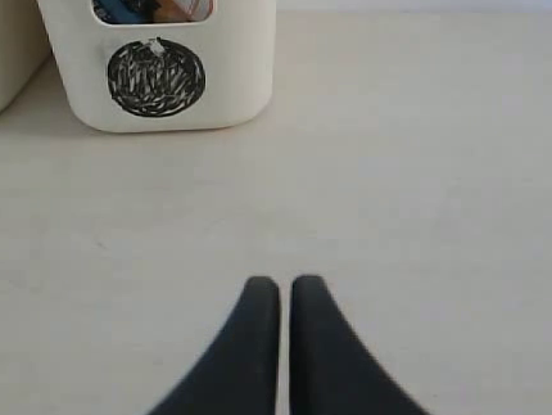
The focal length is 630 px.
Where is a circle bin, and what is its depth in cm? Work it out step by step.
Position in the image: (207, 73)
Opposite edges: (39, 0), (275, 0)
Span in pixels = 275 - 39 = 236 px
Real span ≈ 15.7 cm
Distance = focal length * real span / span in pixels = 630 * 15.7 / 236 = 41.9 cm
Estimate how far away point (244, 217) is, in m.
0.404
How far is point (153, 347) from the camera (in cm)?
32.3
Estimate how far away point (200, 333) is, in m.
0.330
